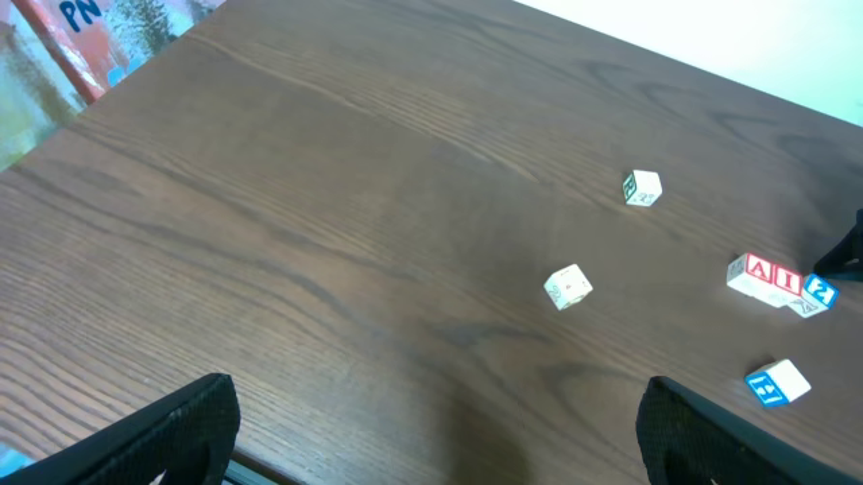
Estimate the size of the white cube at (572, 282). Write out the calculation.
True span ≈ 3.8 cm
Edges: (552, 297), (584, 275)
Span in pixels = √((584 - 552)² + (297 - 275)²) = 39 px
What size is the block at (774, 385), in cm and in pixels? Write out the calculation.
True span ≈ 4.3 cm
Edges: (757, 397), (798, 370)
Span in pixels = √((798 - 757)² + (397 - 370)²) = 49 px
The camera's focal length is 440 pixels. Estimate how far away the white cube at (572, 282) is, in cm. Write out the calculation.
Distance = focal length · true span / span in pixels = 440 · 3.8 / 39 = 42.9 cm
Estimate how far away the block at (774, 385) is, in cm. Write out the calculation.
Distance = focal length · true span / span in pixels = 440 · 4.3 / 49 = 38.6 cm
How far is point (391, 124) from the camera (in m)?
0.54
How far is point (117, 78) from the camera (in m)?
0.80
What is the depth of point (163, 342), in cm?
38.0
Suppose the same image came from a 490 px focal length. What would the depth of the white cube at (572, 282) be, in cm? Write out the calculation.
Distance = focal length · true span / span in pixels = 490 · 3.8 / 39 = 47.7 cm
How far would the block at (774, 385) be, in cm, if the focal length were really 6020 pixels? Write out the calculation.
Distance = focal length · true span / span in pixels = 6020 · 4.3 / 49 = 528.3 cm
